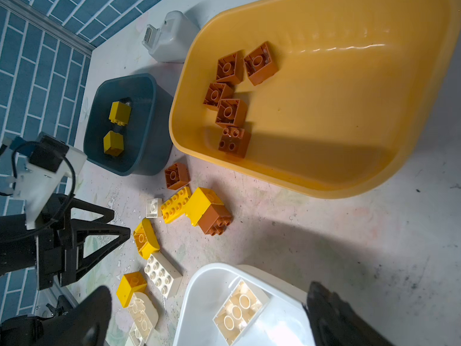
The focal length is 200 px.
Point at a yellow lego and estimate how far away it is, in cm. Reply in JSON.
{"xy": [144, 235], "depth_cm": 34.9}
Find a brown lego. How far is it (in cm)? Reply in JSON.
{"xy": [258, 61], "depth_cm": 25.7}
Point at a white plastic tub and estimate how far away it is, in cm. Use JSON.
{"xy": [280, 330], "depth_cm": 21.0}
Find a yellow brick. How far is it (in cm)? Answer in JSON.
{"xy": [174, 206], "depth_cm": 32.7}
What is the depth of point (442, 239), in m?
0.153
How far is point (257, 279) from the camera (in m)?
0.172
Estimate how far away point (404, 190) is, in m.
0.170
